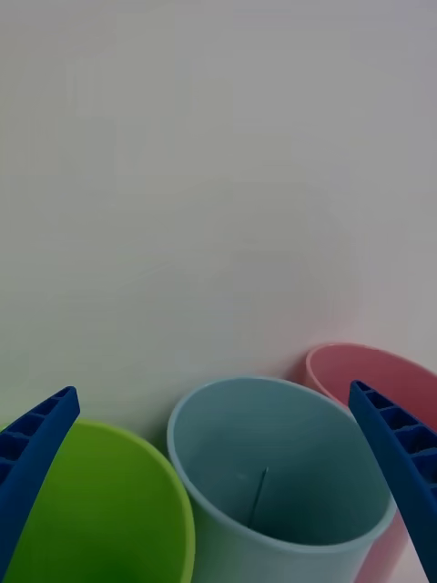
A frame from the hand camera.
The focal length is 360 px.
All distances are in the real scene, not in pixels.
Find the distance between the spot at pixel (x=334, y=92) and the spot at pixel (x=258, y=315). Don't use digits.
Twenty centimetres
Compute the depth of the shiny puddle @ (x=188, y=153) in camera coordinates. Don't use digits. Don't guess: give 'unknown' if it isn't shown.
unknown
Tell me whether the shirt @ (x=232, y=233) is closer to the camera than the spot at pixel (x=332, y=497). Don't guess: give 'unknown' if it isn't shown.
unknown
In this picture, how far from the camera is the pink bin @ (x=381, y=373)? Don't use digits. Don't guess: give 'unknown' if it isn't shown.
Forty-four centimetres
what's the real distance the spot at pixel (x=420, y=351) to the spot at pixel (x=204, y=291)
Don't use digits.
Forty-nine centimetres
